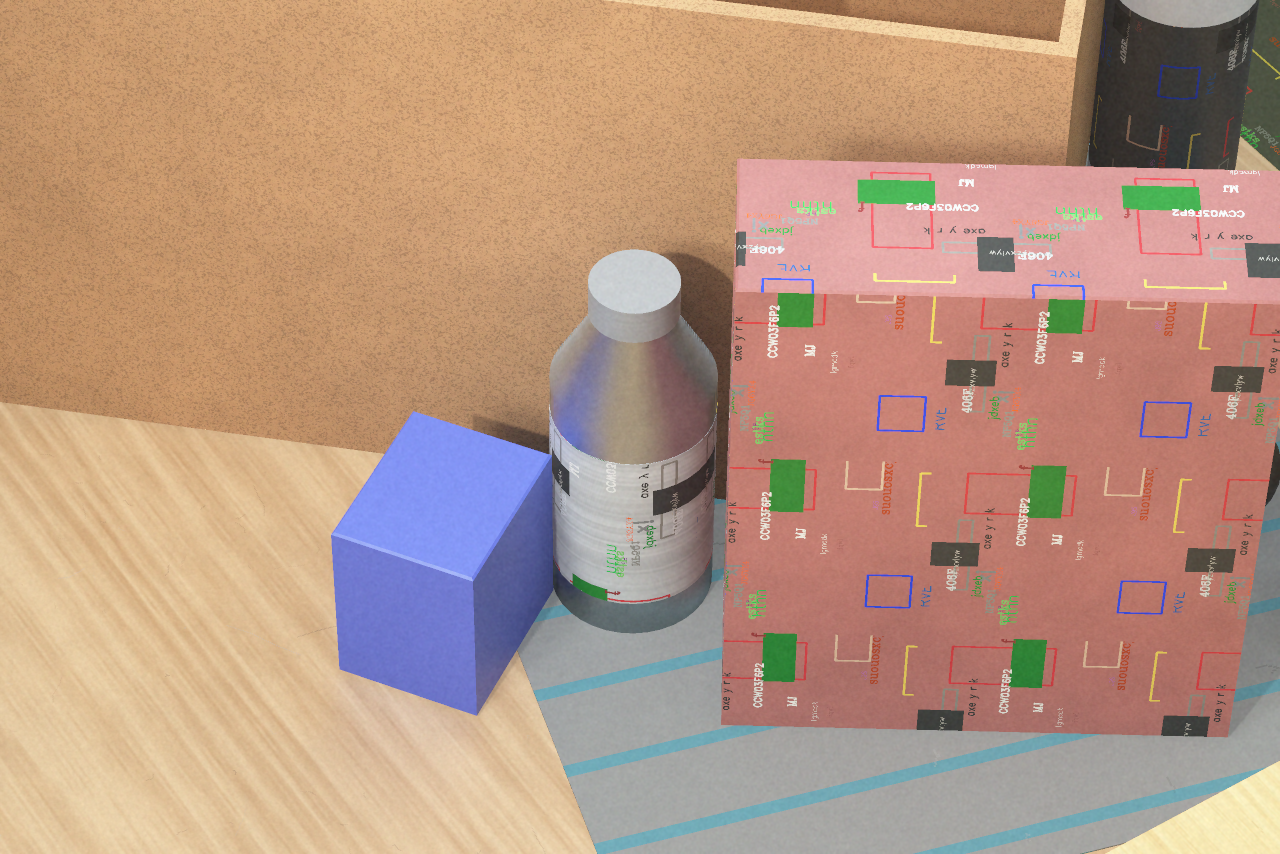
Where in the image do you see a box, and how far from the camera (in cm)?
(996, 444), 134.3 cm

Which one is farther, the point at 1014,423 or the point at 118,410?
the point at 118,410

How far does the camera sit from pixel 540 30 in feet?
4.516

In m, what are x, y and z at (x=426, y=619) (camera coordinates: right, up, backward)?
(-0.070, -0.063, -1.419)

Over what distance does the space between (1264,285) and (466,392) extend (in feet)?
1.047

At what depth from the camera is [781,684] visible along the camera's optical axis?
1426mm

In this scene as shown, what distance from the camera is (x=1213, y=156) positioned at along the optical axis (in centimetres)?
158.8

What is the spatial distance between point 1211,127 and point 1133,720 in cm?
25.5

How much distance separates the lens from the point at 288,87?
4.637 ft

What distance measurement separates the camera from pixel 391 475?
142.7 centimetres

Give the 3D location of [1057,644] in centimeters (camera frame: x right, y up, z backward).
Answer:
(13.6, -7.1, -140.8)

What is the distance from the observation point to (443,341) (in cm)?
148.4

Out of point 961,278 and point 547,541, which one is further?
point 547,541

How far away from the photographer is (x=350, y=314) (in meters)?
1.483

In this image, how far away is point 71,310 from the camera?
1.506 m

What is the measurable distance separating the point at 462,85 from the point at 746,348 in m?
0.150

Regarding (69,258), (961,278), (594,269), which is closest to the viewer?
(961,278)

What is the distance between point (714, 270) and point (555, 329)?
0.215 feet
